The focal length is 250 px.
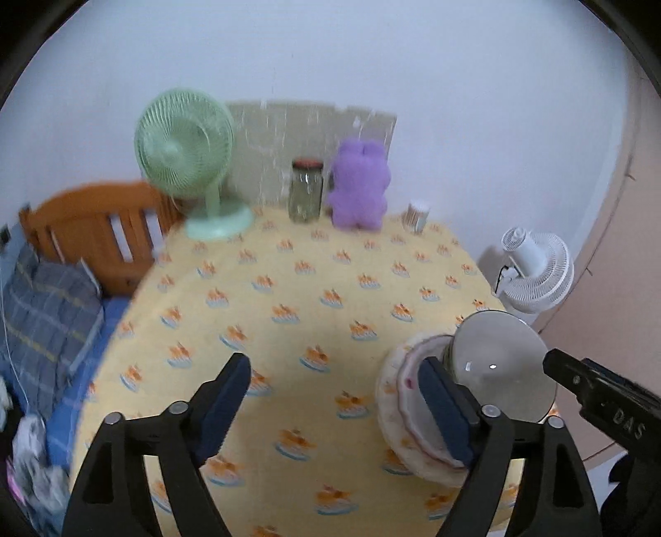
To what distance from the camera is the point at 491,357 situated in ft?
0.71

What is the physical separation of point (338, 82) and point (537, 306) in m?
0.81

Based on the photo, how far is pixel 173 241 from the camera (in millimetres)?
477

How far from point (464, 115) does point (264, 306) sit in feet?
2.21

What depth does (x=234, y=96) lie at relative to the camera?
43.7cm

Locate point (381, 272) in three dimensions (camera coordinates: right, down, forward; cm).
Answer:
(9.0, -3.0, 47.4)

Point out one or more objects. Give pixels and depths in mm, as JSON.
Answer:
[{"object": "steel bowl", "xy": [502, 364], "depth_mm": 212}, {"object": "green fan", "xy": [186, 157], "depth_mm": 333}, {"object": "yellow patterned tabletop", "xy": [289, 298], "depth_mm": 398}]

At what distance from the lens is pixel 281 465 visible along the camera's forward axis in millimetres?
214

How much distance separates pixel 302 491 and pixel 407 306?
1.052 ft

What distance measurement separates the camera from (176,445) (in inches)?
2.02

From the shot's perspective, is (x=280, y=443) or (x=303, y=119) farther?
(x=303, y=119)

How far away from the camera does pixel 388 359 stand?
287mm

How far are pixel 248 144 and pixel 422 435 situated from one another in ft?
2.16

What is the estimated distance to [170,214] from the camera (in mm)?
578

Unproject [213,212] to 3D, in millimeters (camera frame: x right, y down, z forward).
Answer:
(-274, -174, 518)

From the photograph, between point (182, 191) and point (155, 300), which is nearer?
point (155, 300)

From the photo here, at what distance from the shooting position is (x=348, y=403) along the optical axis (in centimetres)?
27.9

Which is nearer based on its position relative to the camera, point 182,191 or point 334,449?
point 334,449
